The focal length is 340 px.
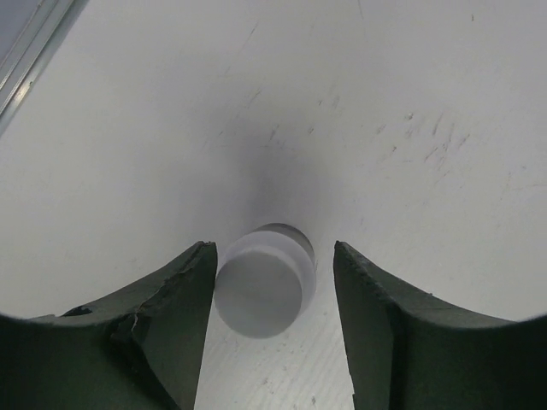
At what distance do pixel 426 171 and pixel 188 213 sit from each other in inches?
6.63

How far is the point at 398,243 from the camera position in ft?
0.754

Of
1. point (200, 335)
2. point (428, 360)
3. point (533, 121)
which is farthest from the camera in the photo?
point (533, 121)

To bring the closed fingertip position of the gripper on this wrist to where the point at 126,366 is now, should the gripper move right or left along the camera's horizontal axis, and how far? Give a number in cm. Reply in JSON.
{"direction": "left", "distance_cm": 2.8}

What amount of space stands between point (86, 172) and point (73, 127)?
0.114ft

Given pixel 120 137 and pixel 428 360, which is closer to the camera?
pixel 428 360

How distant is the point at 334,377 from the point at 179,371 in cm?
16.5

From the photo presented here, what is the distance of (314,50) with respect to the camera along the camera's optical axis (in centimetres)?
23.8

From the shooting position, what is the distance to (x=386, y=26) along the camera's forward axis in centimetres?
23.7

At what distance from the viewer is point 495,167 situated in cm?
22.9

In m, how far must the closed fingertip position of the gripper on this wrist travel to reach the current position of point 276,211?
0.087

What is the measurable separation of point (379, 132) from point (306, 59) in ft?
0.242

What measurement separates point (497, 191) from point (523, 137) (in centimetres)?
4.2

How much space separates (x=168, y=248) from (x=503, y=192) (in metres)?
0.236

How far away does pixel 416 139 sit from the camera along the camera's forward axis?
9.15 inches

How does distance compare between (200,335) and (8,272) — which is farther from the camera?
(8,272)

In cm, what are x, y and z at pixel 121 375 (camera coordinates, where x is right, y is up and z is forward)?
(-2.8, -3.1, 6.2)

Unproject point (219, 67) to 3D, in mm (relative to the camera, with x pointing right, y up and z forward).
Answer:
(-39, 101, 241)

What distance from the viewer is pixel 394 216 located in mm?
231

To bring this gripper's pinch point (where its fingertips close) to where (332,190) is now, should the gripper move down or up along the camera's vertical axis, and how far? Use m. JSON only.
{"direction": "up", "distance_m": 0.031}

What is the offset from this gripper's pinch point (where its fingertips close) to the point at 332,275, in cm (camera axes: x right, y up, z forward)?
(4.0, -2.8, 8.2)

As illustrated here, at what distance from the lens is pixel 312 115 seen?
0.775 feet

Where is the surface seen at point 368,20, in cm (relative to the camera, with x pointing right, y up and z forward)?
(6.8, 13.5, 23.7)

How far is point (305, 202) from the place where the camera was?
23.4 centimetres

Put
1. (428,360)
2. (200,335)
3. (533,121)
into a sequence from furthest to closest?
(533,121), (200,335), (428,360)

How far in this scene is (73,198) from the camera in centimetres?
24.1
